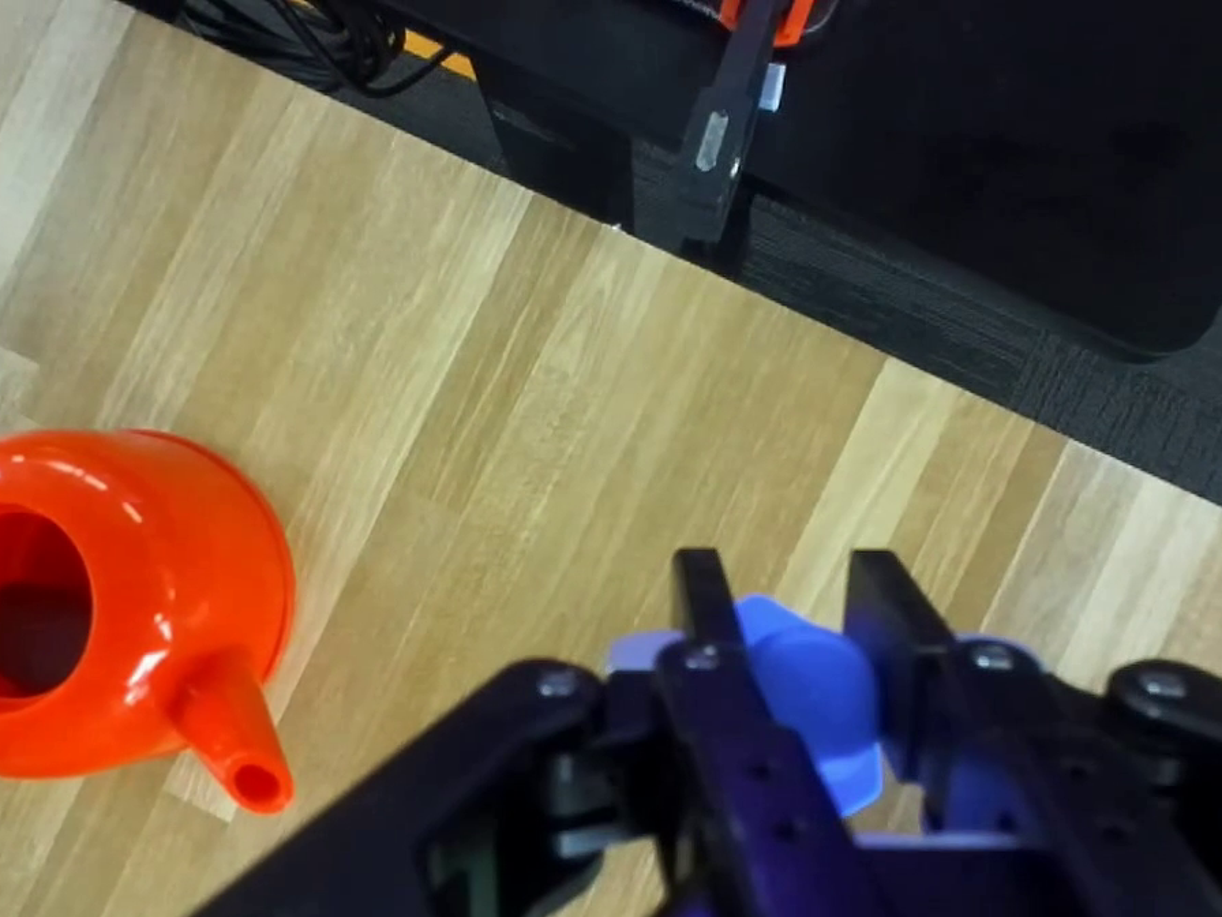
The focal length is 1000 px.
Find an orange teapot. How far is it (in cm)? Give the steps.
Position in the image: (162, 575)
Edge pixels: (21, 779), (24, 432)
Size in the image = sqrt((24 - 21)^2 + (779 - 432)^2) = 347 px
Physical size ≈ 9.7 cm
Depth = focal length * physical size / size in the image = 1000 * 9.7 / 347 = 28.0 cm
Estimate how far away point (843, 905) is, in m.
0.076
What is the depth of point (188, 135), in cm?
36.7
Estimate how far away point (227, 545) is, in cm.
31.0
